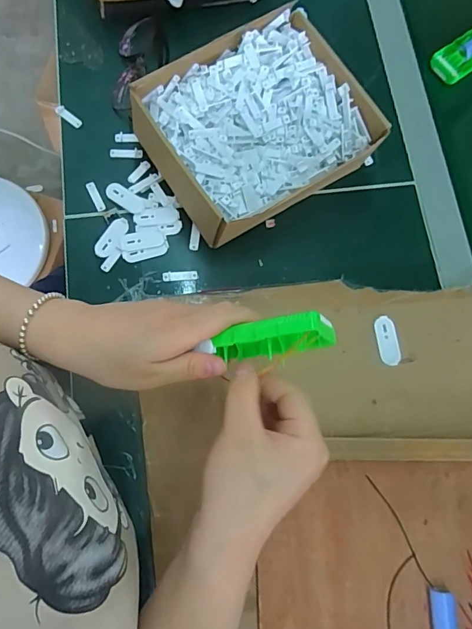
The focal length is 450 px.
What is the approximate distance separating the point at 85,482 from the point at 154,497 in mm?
151

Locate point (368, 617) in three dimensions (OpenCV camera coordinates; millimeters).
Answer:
(111, 263, 413)

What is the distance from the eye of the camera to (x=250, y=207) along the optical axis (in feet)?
1.53

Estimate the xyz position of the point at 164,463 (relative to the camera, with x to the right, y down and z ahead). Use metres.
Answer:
(-0.072, 0.145, 0.429)

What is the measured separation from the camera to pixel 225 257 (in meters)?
0.49

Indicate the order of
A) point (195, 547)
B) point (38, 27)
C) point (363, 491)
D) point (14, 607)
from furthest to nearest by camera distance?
point (38, 27) → point (363, 491) → point (195, 547) → point (14, 607)

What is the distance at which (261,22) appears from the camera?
0.47m

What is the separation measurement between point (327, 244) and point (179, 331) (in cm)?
25.0

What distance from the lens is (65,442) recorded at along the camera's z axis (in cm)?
29.1

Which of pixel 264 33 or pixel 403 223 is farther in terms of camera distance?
pixel 403 223

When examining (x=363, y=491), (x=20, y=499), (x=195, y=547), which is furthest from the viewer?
(x=363, y=491)

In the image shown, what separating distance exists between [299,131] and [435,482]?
37.5 cm

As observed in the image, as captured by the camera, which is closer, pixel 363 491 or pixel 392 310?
pixel 363 491

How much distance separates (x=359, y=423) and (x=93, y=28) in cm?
55.0

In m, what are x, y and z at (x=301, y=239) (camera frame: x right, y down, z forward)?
(0.068, -0.083, 0.507)

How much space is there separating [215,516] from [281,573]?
0.17m

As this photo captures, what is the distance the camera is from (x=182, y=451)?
0.43 metres

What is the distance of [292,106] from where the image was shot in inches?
19.30

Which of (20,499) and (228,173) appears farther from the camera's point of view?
(228,173)

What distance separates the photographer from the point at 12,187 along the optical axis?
1.12 m

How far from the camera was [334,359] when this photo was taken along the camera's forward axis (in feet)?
1.55

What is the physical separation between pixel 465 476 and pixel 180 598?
299mm

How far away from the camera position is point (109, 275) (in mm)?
468
